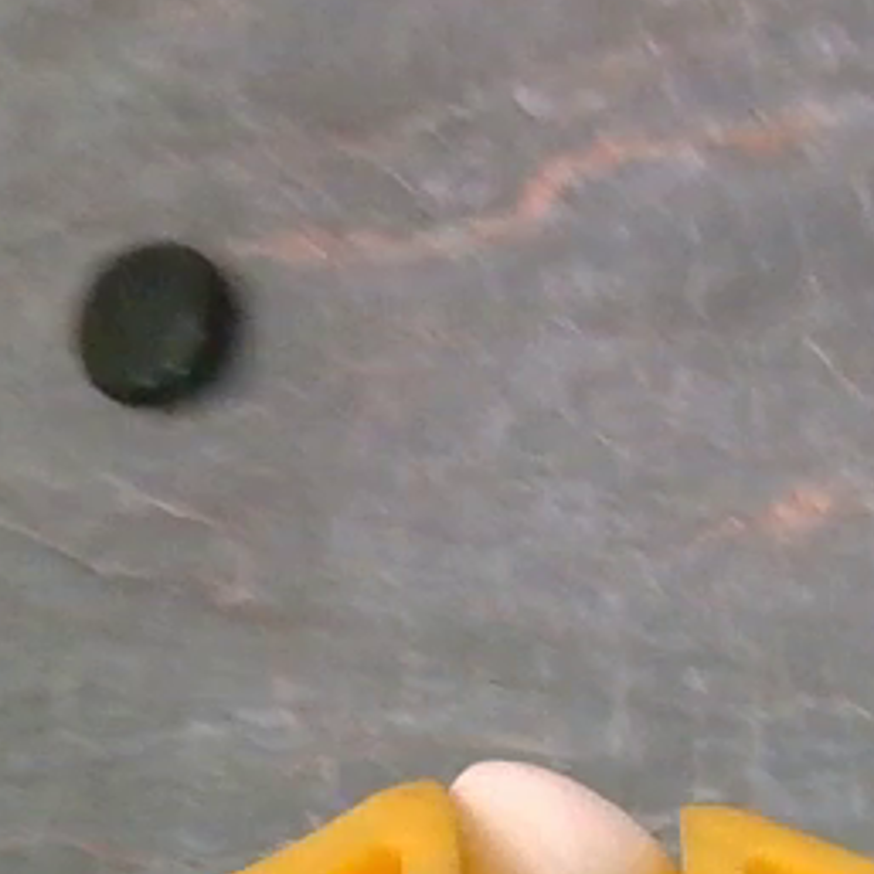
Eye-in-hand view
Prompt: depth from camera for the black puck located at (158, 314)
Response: Somewhere near 379 millimetres.

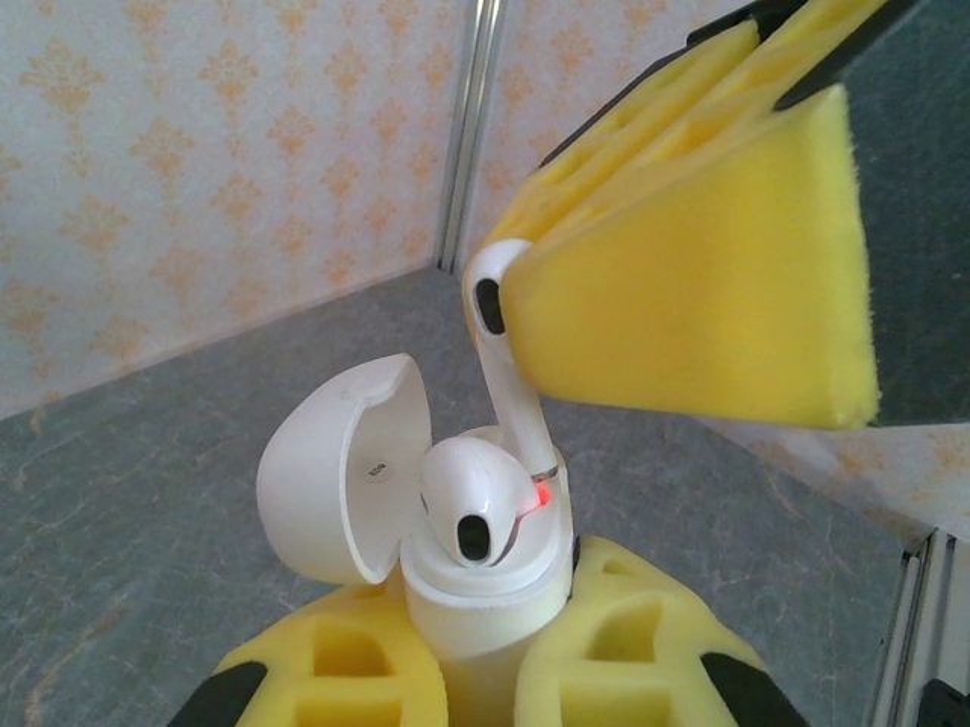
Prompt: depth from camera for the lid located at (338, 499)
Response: Somewhere near 76 millimetres.

